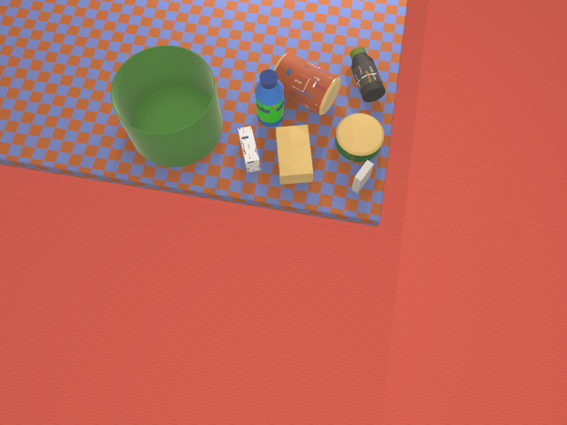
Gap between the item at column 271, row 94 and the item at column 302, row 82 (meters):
0.008
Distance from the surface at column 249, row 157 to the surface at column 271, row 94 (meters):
0.113
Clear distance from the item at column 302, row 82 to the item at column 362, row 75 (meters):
0.035
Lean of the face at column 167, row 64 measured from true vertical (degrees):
0
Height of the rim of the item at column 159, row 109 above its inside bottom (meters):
0.114
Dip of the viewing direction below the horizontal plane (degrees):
69
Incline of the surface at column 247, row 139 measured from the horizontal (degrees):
1
